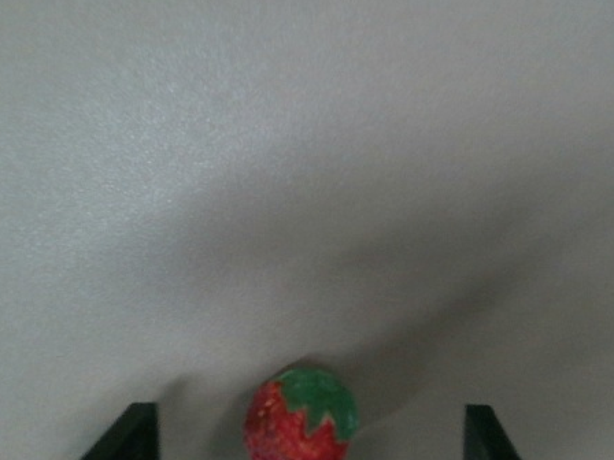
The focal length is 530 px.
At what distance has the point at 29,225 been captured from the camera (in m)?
0.165

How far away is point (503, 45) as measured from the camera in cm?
16.7

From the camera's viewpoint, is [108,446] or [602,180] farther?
[602,180]

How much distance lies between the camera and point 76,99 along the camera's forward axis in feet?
0.534

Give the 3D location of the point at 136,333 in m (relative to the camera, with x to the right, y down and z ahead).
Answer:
(-0.052, 0.032, 0.169)

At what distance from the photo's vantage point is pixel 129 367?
16.9 cm

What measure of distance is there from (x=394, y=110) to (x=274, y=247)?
0.189 feet

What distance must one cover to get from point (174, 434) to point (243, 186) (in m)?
0.081

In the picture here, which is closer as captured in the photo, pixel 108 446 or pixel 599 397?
pixel 108 446

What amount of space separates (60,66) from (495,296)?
15.4 centimetres

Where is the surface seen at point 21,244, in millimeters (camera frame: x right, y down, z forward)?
(-85, 4, 165)

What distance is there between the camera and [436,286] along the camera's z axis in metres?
0.172

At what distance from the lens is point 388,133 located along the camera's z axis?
0.550 ft

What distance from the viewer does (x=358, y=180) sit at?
0.552ft

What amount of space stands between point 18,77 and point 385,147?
0.368ft

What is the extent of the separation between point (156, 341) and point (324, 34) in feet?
0.357

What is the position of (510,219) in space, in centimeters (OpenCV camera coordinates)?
(6.8, -0.3, 17.2)

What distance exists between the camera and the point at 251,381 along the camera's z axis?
171mm

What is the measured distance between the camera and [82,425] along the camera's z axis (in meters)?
0.170

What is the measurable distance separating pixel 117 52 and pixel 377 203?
0.301ft
